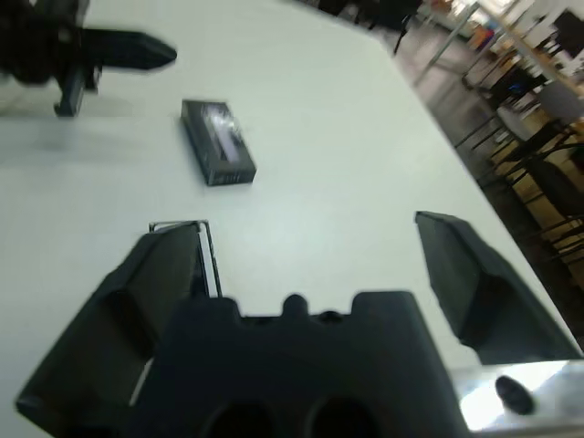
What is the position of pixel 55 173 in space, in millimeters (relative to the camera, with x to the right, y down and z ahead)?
(-216, -53, 234)

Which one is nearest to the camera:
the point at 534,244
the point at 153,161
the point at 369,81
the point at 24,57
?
the point at 24,57

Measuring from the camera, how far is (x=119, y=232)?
233mm

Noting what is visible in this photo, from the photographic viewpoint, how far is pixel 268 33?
1.614ft

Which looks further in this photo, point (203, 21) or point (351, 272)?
point (203, 21)

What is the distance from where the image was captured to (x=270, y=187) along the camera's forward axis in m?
0.323

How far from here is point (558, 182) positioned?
5.454ft

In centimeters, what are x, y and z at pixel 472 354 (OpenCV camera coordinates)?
(20.2, 14.3, 31.9)

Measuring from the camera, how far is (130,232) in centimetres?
23.7

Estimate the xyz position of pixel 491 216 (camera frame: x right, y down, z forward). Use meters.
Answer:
(0.346, -0.032, 0.492)

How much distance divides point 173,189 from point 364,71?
49.6 centimetres

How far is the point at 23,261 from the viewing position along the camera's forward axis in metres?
0.196

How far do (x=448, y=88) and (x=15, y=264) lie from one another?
3277mm

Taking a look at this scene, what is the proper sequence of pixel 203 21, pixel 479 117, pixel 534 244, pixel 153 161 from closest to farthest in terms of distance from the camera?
pixel 153 161 < pixel 203 21 < pixel 534 244 < pixel 479 117

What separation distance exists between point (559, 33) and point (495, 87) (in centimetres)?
60.8

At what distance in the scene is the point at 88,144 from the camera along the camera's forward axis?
25.9 centimetres

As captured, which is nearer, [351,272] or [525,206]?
[351,272]

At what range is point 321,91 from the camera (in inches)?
18.38

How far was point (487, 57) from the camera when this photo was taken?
2822 mm

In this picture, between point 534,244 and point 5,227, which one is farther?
point 534,244

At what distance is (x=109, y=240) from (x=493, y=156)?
9.102 feet

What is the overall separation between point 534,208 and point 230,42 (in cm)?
255.4

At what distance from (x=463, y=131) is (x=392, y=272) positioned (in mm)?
2478
